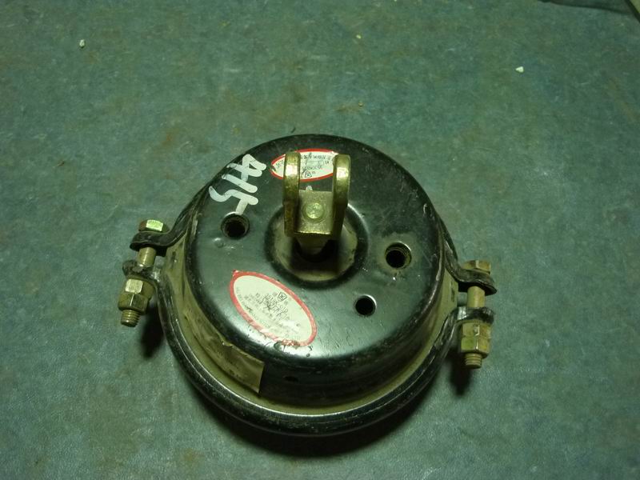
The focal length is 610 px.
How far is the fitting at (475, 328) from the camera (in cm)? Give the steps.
Opposite edges: (480, 260), (473, 368)
Actual span ~ 6.6 cm
Span in the image = sqrt((480 - 473)**2 + (368 - 260)**2) = 108 px
Distance = focal length * actual span / span in the image = 610 * 6.6 / 108 = 37.3 cm
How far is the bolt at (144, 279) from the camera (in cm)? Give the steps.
Opposite edges: (151, 219), (128, 326)
Actual span ~ 6.7 cm
Span in the image = sqrt((151 - 128)**2 + (326 - 219)**2) = 109 px
Distance = focal length * actual span / span in the image = 610 * 6.7 / 109 = 37.5 cm
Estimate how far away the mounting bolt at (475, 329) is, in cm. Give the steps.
Opposite edges: (480, 260), (473, 368)
Actual span ~ 6.5 cm
Span in the image = sqrt((480 - 473)**2 + (368 - 260)**2) = 108 px
Distance = focal length * actual span / span in the image = 610 * 6.5 / 108 = 36.7 cm
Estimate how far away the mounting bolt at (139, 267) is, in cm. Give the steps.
Opposite edges: (151, 219), (129, 327)
Actual span ~ 6.6 cm
Span in the image = sqrt((151 - 129)**2 + (327 - 219)**2) = 110 px
Distance = focal length * actual span / span in the image = 610 * 6.6 / 110 = 36.6 cm
